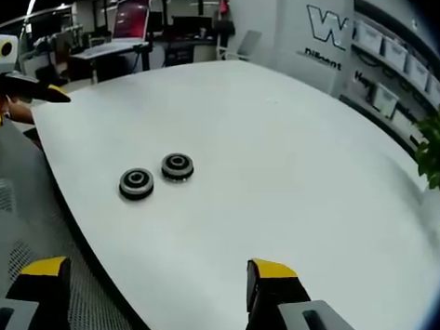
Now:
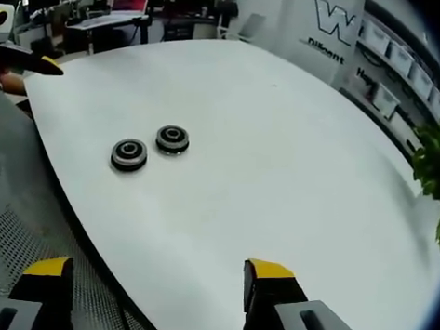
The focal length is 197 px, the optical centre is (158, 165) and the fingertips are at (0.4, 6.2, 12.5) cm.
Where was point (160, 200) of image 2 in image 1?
[167, 225]
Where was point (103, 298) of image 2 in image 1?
[115, 320]
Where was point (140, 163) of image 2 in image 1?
[147, 192]
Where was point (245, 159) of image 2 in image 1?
[248, 179]
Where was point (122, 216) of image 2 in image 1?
[131, 241]
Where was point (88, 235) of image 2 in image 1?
[98, 258]
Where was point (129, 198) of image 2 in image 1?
[138, 224]
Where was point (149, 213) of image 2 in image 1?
[157, 238]
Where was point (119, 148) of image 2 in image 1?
[127, 177]
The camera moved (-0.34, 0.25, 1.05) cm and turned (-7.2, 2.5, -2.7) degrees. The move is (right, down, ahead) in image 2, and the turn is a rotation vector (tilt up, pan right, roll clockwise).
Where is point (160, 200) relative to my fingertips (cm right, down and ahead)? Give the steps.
Same point in image 1: (167, 225)
Lens distortion: small
Without the rotation = (167, 225) rotated by (7.2, -2.5, 2.7) degrees = (156, 199)
Shift in x = 156 - 160 = -4 px, too small to triangulate
Estimated depth ~ 20.8 cm
Right of the camera = (x - centre x) * depth / focal length = (160 - 158) * 20.8 / 197 = 0.2 cm
Down from the camera = (y - centre y) * depth / focal length = (200 - 165) * 20.8 / 197 = 3.7 cm
From the fingertips = (right, down, depth) - fingertips = (0.2, 3.7, 20.8) - (0.4, 6.2, 12.5) = (-0.2, -2.5, 8.3) cm
If I closed now, would that point be between the fingertips? no
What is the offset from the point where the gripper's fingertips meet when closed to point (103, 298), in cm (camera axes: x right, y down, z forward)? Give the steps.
Same point in image 1: (115, 320)
Lens distortion: too large to triangulate
Estimated depth ~ 14.2 cm
Right of the camera ~ -4.9 cm
Down from the camera ~ 12.0 cm
From the fingertips = (right, down, depth) - fingertips = (-4.9, 12.0, 14.2) - (0.4, 6.2, 12.5) = (-5.3, 5.8, 1.7) cm
If I closed now, would that point be between the fingertips? no
